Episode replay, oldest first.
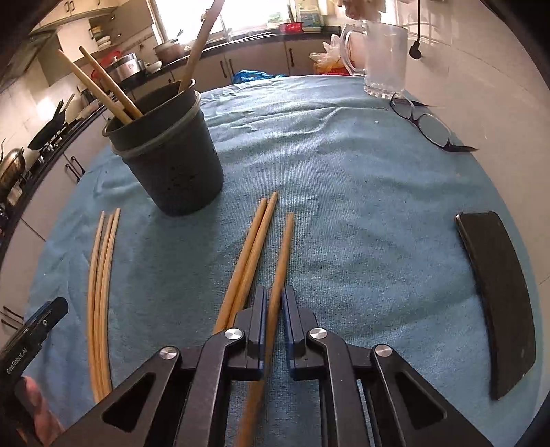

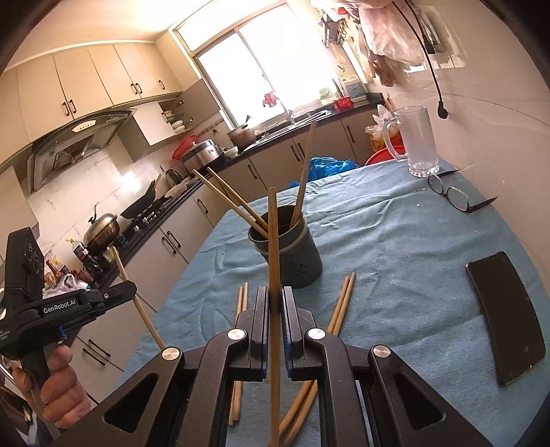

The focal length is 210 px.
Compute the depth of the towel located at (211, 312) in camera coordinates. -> 352 mm
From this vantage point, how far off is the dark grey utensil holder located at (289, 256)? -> 274 mm
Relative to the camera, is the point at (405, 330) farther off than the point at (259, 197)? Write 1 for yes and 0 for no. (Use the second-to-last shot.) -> 0
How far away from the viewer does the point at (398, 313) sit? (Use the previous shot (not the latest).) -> 108 mm
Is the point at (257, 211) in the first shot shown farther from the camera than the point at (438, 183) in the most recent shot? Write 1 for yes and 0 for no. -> 0
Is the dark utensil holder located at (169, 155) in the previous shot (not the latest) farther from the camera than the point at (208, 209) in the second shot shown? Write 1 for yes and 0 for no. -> 0
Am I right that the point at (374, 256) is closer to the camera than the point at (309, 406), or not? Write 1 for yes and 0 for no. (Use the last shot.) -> 0
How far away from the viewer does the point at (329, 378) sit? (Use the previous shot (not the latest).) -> 54 mm
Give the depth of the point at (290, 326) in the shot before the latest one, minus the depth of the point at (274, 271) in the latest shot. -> -33 mm
